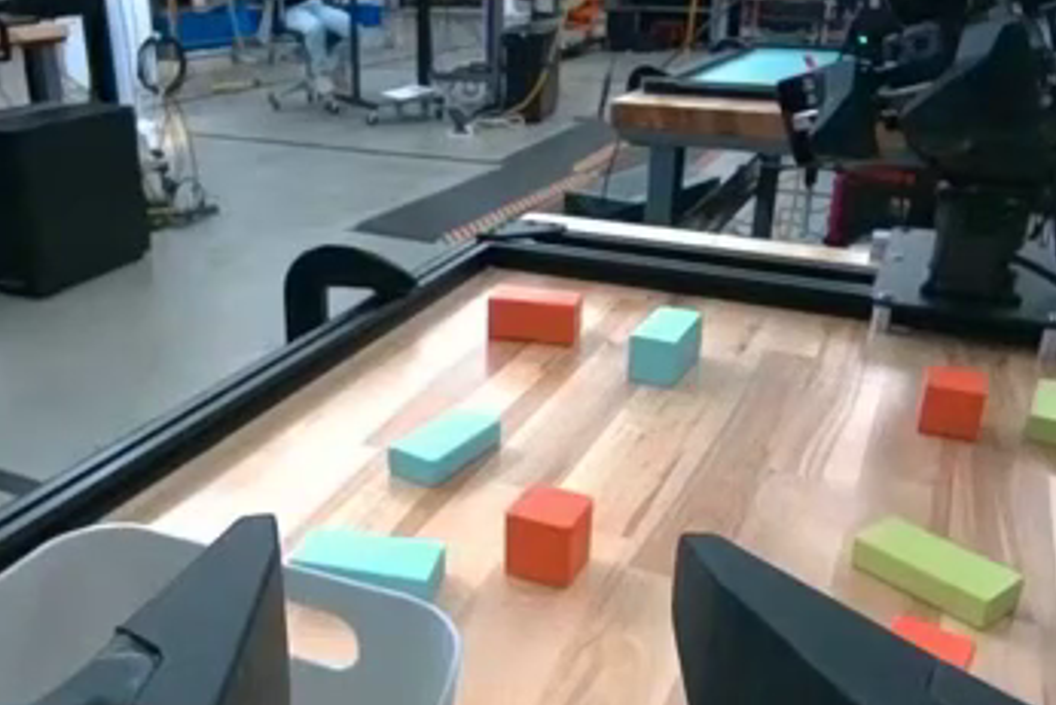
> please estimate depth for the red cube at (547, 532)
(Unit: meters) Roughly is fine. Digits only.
0.41
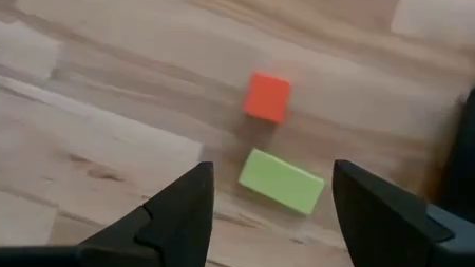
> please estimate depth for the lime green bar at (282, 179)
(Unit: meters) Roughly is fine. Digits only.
0.26
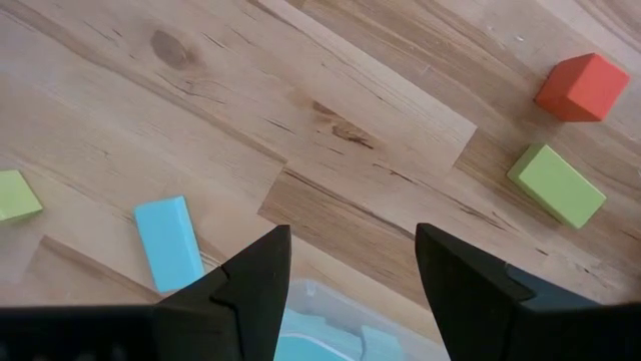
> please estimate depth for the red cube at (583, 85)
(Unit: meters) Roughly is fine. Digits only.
0.19
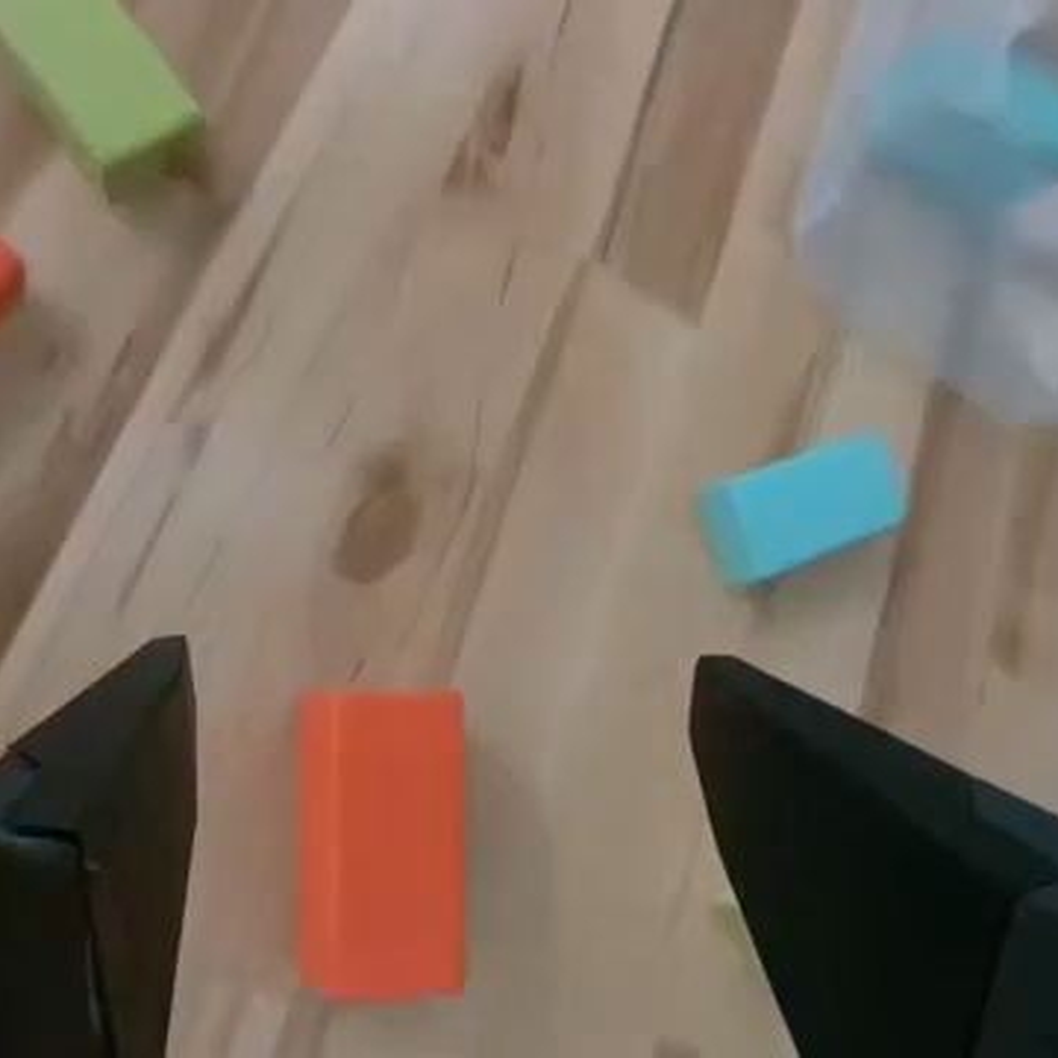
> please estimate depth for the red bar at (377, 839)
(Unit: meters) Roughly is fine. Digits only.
0.20
